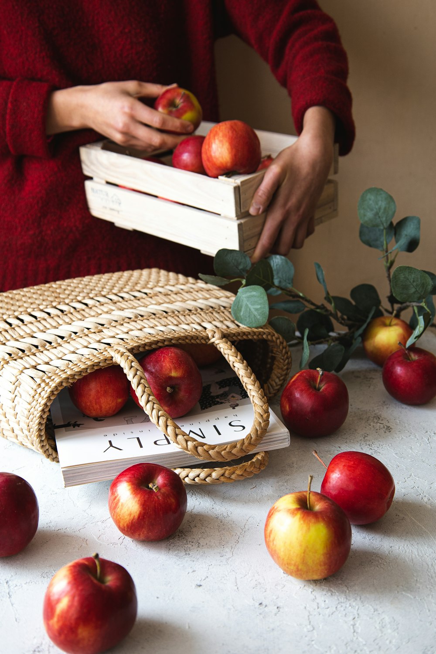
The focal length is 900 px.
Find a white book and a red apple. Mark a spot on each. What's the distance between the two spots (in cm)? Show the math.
White book: at (147, 439), depth ≈ 79.8 cm
Red apple: at (308, 534), depth ≈ 67.3 cm
Gap in the image plane ≈ 14.2 cm
Depth gap = 79.8 - 67.3 = 12.5 cm
Distance = √(gap in the image plane² + depth gap²) = √(14.2² + 12.5²) = 18.9 cm
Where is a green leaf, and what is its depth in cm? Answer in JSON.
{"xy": [376, 208], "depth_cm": 94.7}
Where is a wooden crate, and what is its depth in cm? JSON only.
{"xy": [188, 194], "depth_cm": 98.1}
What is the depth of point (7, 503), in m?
0.706
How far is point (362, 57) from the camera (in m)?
1.351
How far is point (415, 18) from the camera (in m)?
1.310
